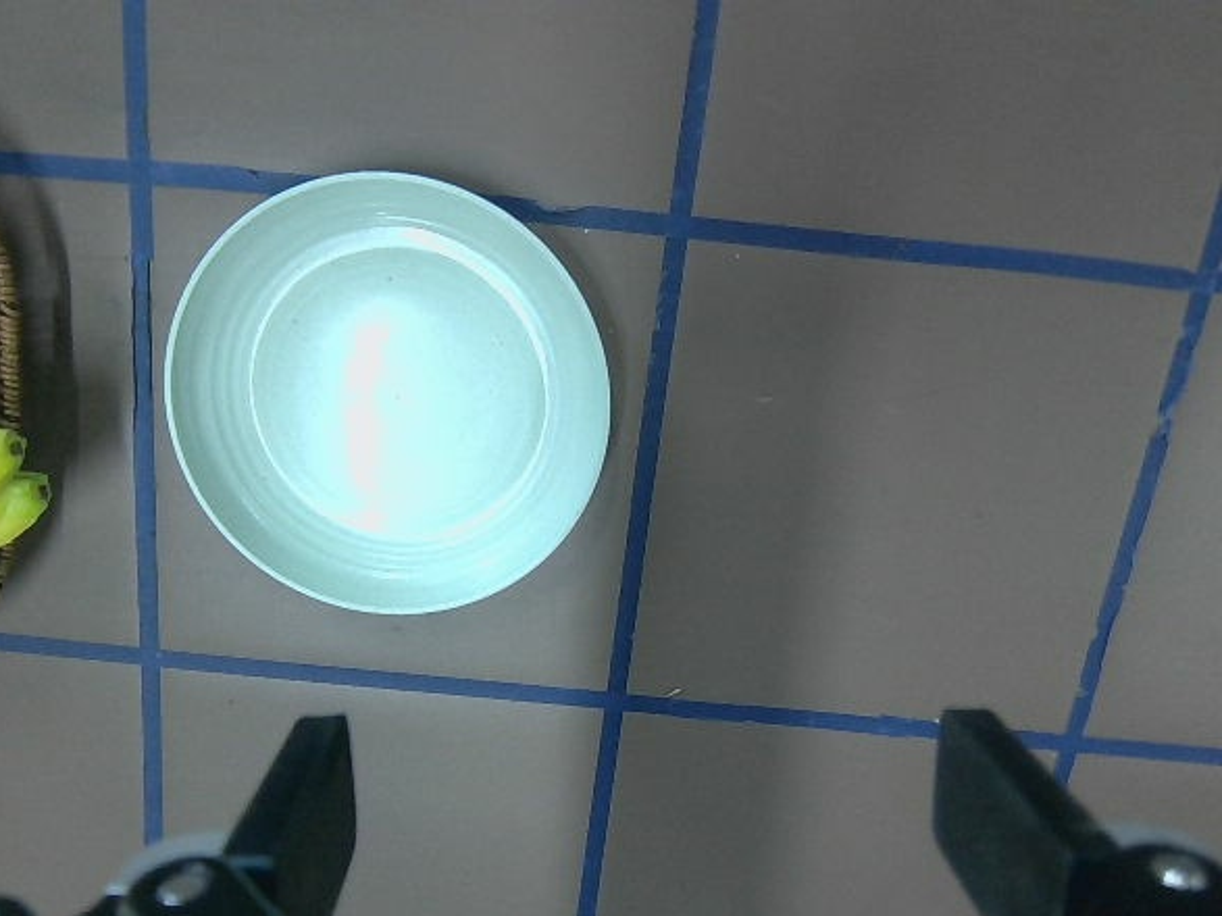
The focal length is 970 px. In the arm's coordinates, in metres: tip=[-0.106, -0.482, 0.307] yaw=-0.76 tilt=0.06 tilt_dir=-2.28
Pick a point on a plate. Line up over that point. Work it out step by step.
Plate: at (388, 392)
Where the gripper would land: (609, 414)
Offset right in the picture ≈ -0.100 m
Offset up in the picture ≈ 0.010 m
Picture right, in the arm's axes = (cos(yaw), sin(yaw)) = (cos(-0.76), sin(-0.76)) = (0.725, -0.689)
Picture up, in the arm's axes = (-sin(yaw), cos(yaw)) = (0.689, 0.725)
Move = offset right × picture right + offset up × picture up = -0.100 × (0.725, -0.689) + 0.010 × (0.689, 0.725) = (-0.066, 0.076) m
New position = tip + move = (-0.106, -0.482) + (-0.066, 0.076) = (-0.172, -0.406) m
Length of the move = √((-0.066)² + 0.076²) = 0.101 m
Lined up before moving (within 0.02 m)? 0.101 ≥ 0.02, so no
